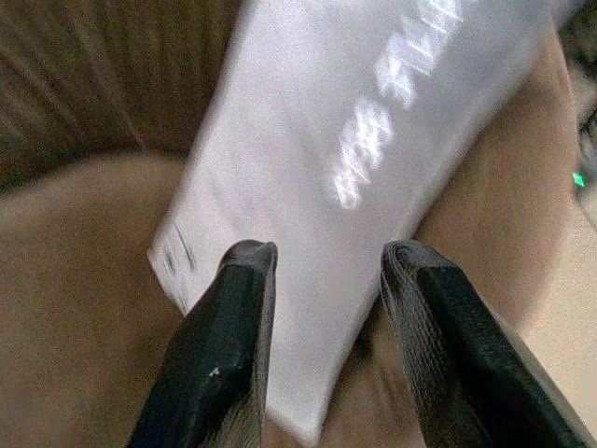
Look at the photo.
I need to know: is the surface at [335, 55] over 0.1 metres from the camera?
yes
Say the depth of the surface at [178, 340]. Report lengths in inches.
~2.4 inches
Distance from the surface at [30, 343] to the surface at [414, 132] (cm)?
~43.6 centimetres
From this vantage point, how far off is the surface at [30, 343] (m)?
~0.403 metres
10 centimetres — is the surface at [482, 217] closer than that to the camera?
no
